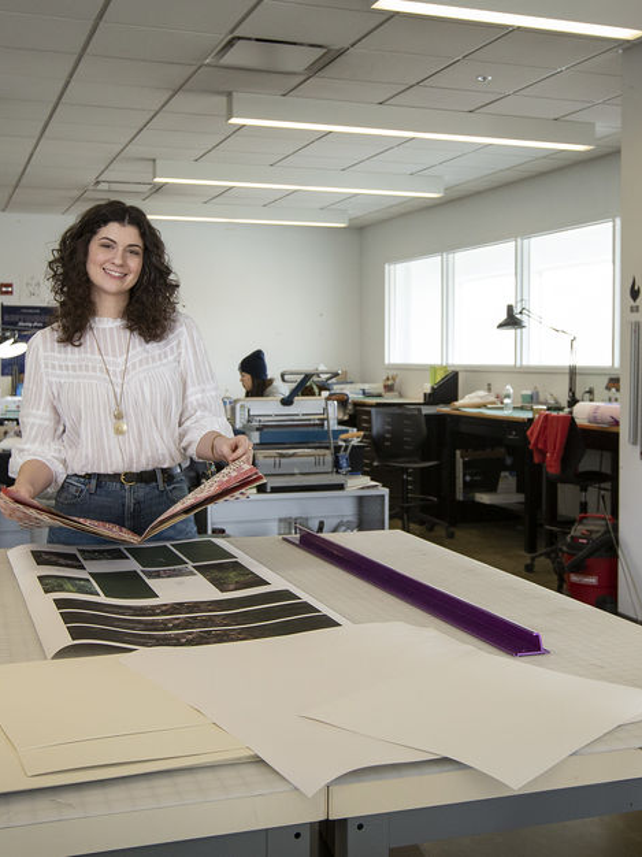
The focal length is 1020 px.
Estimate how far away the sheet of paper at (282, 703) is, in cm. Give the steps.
Opposite edges: (160, 687), (467, 648)
Real size ≈ 35.4 cm
Apparent size = sqrt((467 - 160)^2 + (687 - 648)^2) = 309 px
Distance = focal length * real size / apparent size = 1020 * 35.4 / 309 = 116.9 cm
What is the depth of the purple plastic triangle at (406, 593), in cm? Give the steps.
Opposite edges: (289, 536), (545, 654)
Real size ≈ 42.4 cm
Apparent size = sqrt((545 - 289)^2 + (654 - 536)^2) = 282 px
Distance = focal length * real size / apparent size = 1020 * 42.4 / 282 = 153.4 cm
